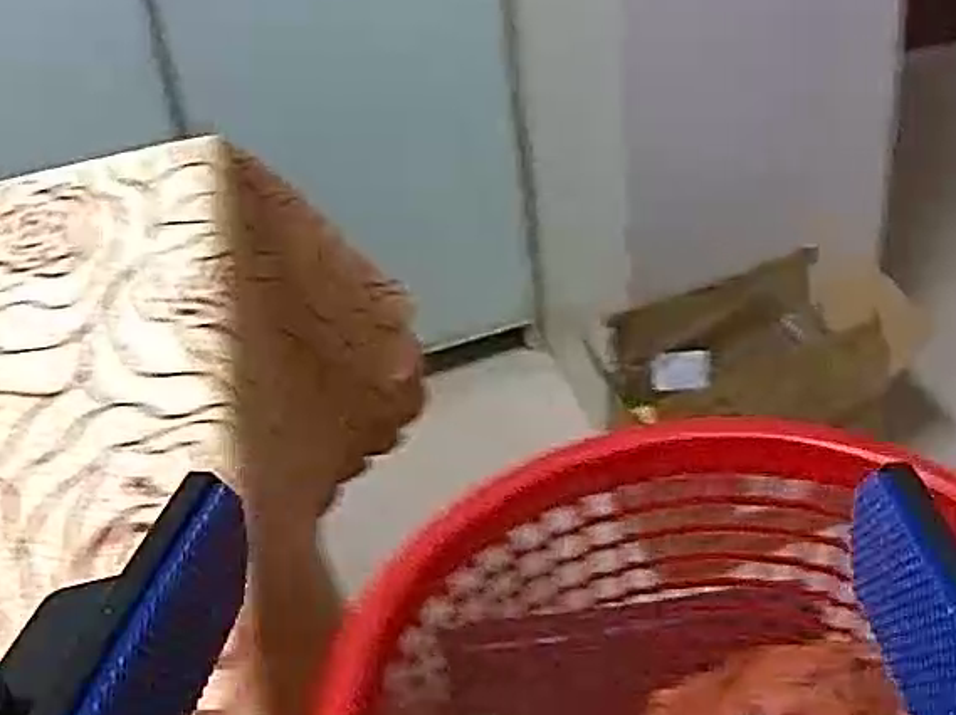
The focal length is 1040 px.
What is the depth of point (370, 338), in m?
0.618
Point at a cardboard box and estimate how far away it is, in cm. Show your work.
Position in the image: (805, 333)
Opposite edges: (607, 335), (925, 338)
Span in the image = √((925 - 607)² + (338 - 335)²) = 318 px
Physical span ≈ 33.2 cm
Depth = focal length × physical span / span in the image = 1040 × 33.2 / 318 = 108.6 cm
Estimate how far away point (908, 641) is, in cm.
9.9
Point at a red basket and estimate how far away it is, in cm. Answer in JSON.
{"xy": [703, 537], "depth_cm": 32.7}
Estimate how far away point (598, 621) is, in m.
0.330
